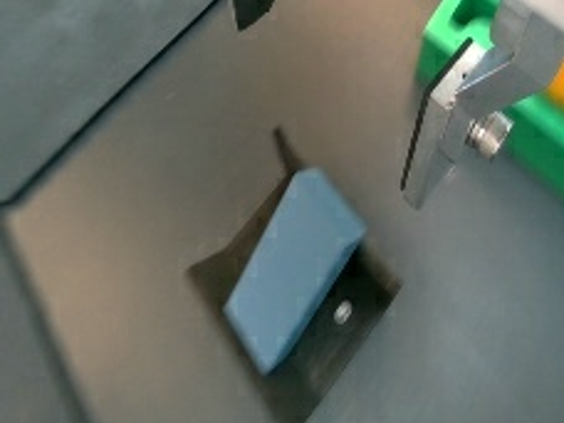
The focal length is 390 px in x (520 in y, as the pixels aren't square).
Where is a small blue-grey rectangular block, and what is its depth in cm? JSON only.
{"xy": [312, 231], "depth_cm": 24.6}
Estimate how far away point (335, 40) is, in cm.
38.8
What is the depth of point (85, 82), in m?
0.370
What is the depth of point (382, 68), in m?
0.375
